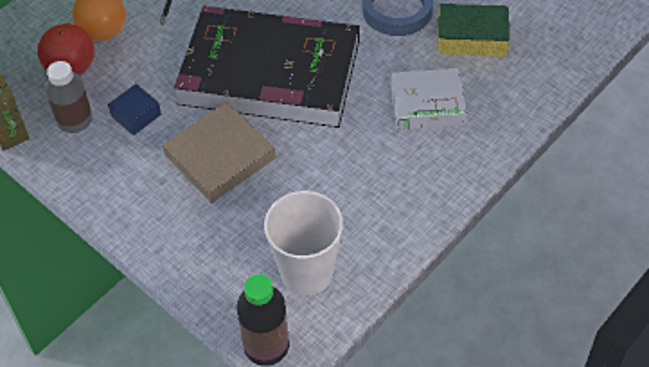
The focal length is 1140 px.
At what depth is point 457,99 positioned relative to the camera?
1.492 meters

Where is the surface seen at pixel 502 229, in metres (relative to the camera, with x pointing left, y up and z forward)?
(-0.377, -0.096, 2.421)

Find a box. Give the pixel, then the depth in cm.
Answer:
(428, 99), 149.3 cm

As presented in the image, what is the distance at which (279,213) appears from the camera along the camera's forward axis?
132.4 cm

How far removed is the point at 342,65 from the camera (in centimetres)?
151.9

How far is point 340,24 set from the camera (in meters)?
1.561

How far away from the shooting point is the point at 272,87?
150.0 cm

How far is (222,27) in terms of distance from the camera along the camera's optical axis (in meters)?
1.562

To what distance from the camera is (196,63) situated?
5.007ft

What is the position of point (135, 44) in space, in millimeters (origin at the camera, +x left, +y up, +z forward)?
(268, 197, 1596)

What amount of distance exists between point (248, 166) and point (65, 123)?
0.256m

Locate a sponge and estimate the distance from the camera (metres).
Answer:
[473,29], 1.545 metres

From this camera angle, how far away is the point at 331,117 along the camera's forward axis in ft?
4.896
